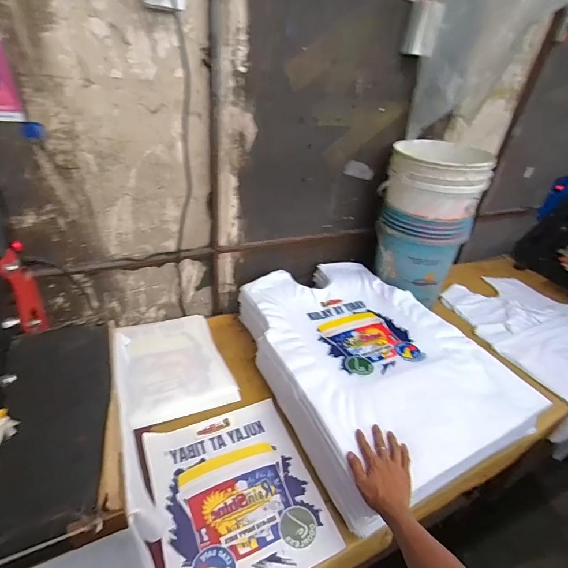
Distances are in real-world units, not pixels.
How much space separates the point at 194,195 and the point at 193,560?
826 millimetres

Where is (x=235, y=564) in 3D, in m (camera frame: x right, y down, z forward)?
(-0.086, 0.502, 0.615)

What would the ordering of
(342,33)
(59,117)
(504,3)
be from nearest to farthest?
(59,117), (342,33), (504,3)

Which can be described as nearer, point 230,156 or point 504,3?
point 230,156

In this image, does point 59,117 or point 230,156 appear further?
point 230,156

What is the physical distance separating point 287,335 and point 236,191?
44.5 centimetres

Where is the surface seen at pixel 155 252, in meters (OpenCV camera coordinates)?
(-0.373, -0.091, 1.000)

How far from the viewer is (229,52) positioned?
82.8cm

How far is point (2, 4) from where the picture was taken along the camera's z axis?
623 mm

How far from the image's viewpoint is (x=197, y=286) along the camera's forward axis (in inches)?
43.98

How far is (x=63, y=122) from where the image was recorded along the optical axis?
750 millimetres

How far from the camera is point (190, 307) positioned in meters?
1.139

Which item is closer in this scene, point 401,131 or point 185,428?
point 185,428

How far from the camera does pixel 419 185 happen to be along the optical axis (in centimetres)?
103.0

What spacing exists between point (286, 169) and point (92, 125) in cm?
56.3

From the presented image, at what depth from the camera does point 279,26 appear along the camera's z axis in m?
0.891

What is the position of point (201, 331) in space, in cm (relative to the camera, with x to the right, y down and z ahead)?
(-26.3, 15.2, 109.9)

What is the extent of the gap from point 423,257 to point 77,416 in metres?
1.021

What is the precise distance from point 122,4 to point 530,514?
86.15 inches

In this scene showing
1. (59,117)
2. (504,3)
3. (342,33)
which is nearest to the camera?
(59,117)

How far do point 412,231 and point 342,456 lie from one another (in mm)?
723

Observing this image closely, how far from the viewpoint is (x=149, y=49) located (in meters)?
0.756

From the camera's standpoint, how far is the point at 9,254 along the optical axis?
64.5cm
